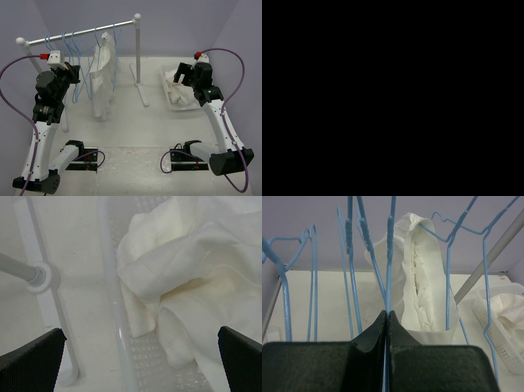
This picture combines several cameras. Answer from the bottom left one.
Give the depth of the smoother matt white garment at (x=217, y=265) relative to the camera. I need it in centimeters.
That's 30.2 cm.
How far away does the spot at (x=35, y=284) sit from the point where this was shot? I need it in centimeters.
About 44.4 cm.
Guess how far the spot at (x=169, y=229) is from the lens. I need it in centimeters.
Its depth is about 34.2 cm.
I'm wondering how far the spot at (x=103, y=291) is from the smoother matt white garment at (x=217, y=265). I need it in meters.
It comes to 0.207 m.
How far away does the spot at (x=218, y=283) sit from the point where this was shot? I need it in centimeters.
That's 31.4 cm.
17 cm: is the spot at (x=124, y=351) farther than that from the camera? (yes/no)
yes
